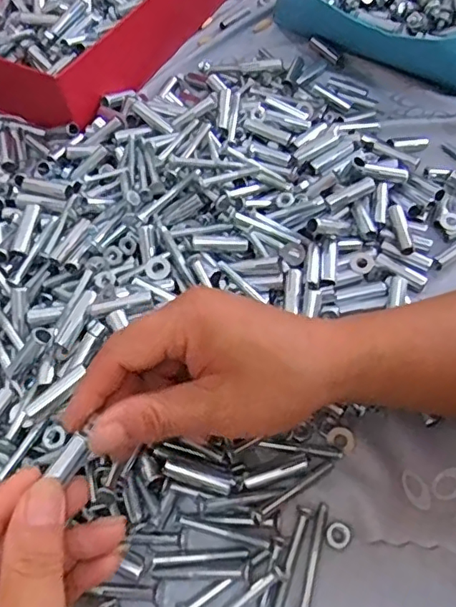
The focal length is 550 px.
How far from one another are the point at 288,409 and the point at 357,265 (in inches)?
6.21

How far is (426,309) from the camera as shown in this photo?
31.7 centimetres

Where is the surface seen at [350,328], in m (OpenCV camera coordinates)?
(0.067, 0.012, 0.301)

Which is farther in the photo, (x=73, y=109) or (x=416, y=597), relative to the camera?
(x=73, y=109)

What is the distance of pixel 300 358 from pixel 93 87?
0.335 m

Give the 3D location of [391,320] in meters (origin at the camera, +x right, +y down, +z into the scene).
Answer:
(0.092, 0.009, 0.311)

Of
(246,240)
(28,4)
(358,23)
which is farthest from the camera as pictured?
(28,4)

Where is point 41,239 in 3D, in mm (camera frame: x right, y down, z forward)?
(-135, -48, 413)

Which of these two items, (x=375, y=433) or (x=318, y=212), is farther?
(x=318, y=212)

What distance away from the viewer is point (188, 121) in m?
0.436

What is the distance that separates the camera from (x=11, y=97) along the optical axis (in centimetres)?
49.2

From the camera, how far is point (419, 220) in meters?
0.414

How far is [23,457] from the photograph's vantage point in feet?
1.117

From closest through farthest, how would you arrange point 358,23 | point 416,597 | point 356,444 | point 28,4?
point 416,597 < point 356,444 < point 358,23 < point 28,4

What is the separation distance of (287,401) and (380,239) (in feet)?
0.627

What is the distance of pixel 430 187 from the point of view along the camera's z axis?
1.361ft

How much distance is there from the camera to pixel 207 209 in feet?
1.326

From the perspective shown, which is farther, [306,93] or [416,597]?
[306,93]

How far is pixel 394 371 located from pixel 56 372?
0.201 meters

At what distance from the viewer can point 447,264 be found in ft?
1.305

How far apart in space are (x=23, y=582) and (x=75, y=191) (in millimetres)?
278

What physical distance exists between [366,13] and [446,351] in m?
0.314

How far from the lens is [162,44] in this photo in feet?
1.759
